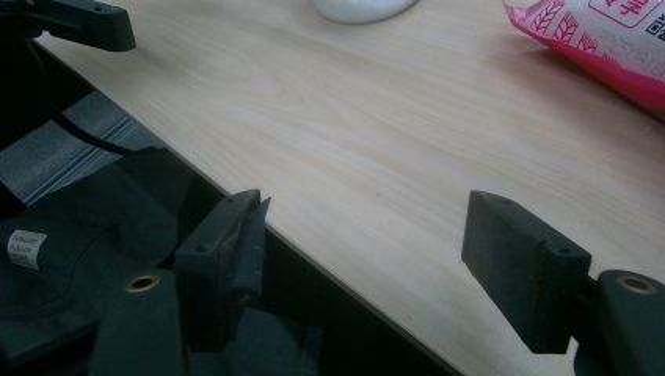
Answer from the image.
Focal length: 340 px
Give the pixel coordinates of any bag.
Answer: <604, 47>
Of the spot at <504, 39> and the spot at <405, 274>, is the latter farther from the camera?
Answer: no
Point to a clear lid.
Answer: I can't spot any clear lid.
How much distance separates the camera from the spot at <581, 35>?
Answer: 14.2 cm
